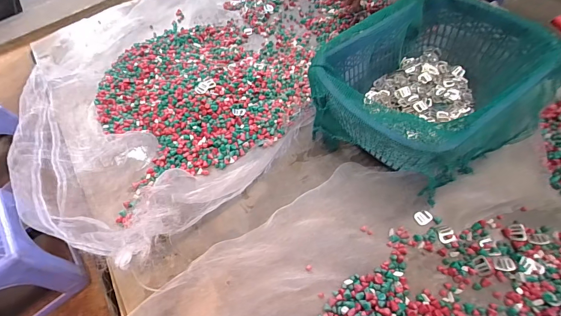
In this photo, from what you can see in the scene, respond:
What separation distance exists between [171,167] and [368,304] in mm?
521

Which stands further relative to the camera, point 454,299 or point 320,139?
point 320,139

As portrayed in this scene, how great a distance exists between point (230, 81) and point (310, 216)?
462mm

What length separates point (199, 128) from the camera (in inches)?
32.08

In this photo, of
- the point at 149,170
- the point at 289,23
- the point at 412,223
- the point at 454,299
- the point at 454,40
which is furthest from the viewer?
the point at 289,23

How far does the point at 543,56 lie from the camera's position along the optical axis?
2.206ft

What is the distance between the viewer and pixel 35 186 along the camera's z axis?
0.690 m

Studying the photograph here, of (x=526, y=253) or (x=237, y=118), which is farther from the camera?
(x=237, y=118)

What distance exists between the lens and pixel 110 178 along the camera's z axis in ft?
2.517

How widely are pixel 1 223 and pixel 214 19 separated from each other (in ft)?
2.911

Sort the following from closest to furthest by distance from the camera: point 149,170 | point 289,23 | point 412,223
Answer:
point 412,223
point 149,170
point 289,23

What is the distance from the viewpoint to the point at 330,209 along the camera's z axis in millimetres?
687

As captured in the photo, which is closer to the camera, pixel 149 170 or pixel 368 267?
pixel 368 267

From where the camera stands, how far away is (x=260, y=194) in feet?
2.366

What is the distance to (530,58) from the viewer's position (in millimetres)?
696

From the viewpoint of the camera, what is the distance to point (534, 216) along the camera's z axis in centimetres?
70.1

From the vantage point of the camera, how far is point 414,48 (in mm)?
899

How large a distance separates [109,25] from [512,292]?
4.648ft

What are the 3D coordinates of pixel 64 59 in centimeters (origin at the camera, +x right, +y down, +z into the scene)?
(-76.2, -34.8, 109.2)

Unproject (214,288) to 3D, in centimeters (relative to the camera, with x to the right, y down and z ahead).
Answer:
(-12.6, 24.6, 60.0)

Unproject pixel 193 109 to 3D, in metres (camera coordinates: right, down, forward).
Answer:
(-0.233, -0.128, 0.838)

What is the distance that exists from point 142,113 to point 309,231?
557mm

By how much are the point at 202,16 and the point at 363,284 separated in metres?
1.053
